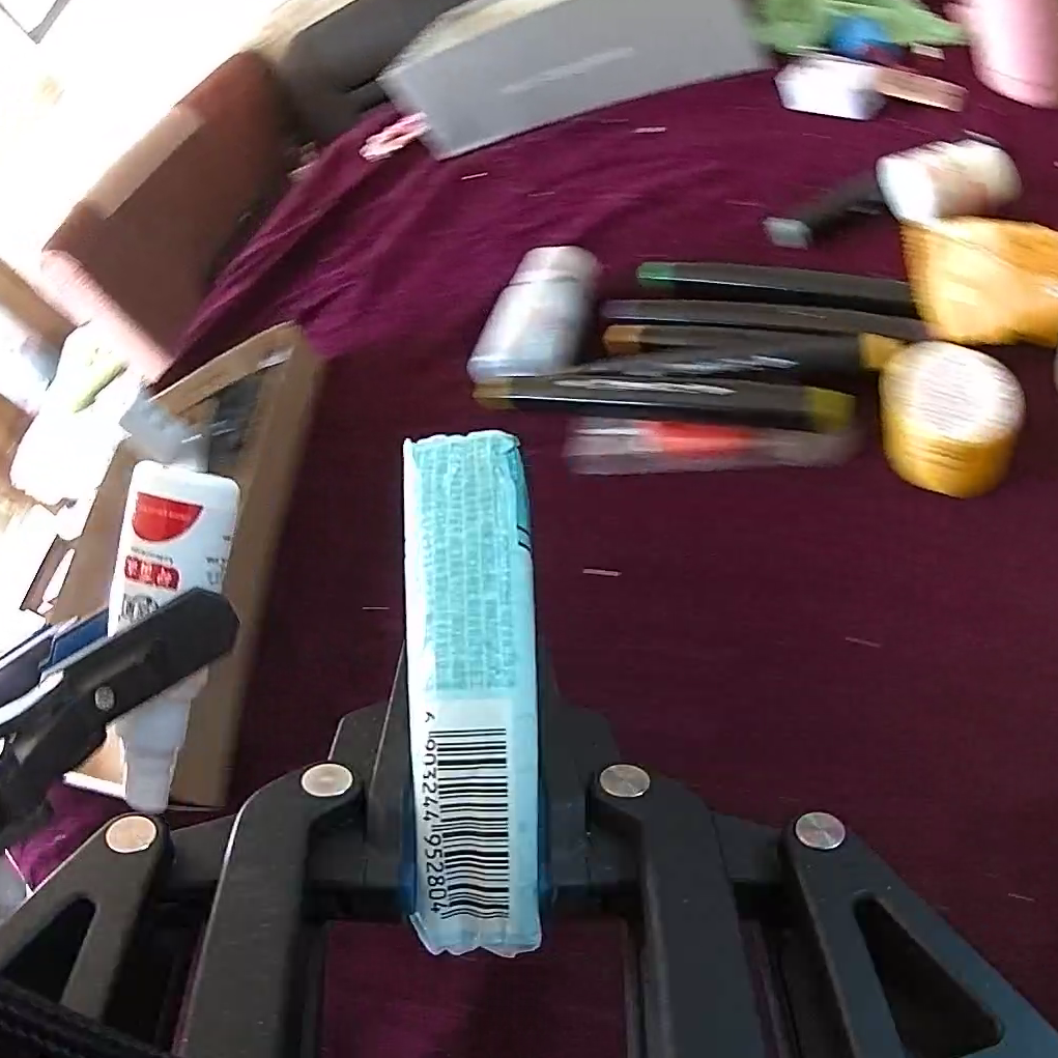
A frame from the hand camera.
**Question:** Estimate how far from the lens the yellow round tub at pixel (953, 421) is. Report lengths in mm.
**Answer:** about 149 mm

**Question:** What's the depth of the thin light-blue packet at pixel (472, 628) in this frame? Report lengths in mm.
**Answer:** about 82 mm

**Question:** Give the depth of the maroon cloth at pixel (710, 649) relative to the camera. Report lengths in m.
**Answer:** about 0.192 m

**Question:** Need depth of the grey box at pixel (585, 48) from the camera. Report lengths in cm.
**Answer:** about 37.3 cm

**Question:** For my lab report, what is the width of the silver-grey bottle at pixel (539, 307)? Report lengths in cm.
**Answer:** about 4.5 cm

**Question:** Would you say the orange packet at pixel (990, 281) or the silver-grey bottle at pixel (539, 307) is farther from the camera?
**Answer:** the silver-grey bottle

